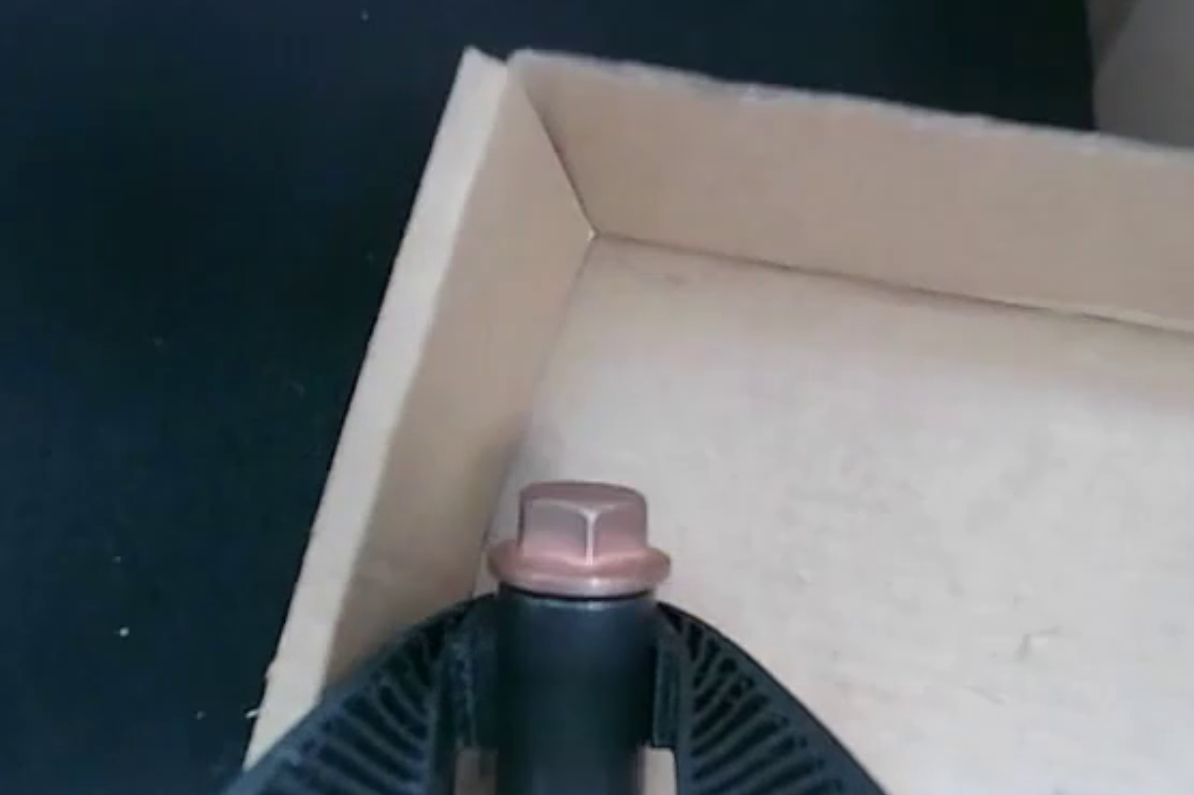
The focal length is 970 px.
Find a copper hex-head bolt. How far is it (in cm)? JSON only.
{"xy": [580, 538], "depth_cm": 11.4}
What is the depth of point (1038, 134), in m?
0.11
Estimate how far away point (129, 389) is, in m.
0.16
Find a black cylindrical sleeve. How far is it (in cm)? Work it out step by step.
Location: (572, 765)
Opposite edges: (497, 735), (645, 735)
Size in pixels = 645 - 497 = 148 px
Real size ~ 1.8 cm
Distance = focal length * real size / size in pixels = 970 * 1.8 / 148 = 11.8 cm
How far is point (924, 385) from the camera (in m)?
0.14
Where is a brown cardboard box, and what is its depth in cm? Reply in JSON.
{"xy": [881, 179], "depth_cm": 12.2}
